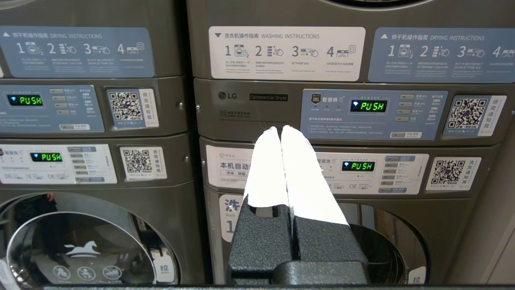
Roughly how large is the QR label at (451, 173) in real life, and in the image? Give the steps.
Physical span ≈ 10.4 cm
Edge pixels: (429, 173), (475, 174)
Apparent span = √((475 - 429)² + (174 - 173)²) = 46 px
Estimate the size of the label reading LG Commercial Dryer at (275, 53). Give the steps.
Physical span ≈ 28.3 cm
Edge pixels: (210, 53), (361, 54)
Apparent span = √((361 - 210)² + (54 - 53)²) = 151 px
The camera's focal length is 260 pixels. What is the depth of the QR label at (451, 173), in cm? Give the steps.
Depth = focal length × physical span / apparent span = 260 × 10.4 / 46 = 58.8 cm
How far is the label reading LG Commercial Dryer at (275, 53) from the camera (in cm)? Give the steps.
Depth = focal length × physical span / apparent span = 260 × 28.3 / 151 = 48.7 cm
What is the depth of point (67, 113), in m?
0.563
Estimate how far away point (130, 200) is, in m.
0.662
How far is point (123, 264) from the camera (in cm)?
75.8
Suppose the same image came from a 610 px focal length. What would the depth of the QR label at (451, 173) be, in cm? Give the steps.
Depth = focal length × physical span / apparent span = 610 × 10.4 / 46 = 137.9 cm
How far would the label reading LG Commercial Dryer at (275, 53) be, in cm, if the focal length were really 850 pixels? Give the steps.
Depth = focal length × physical span / apparent span = 850 × 28.3 / 151 = 159.3 cm
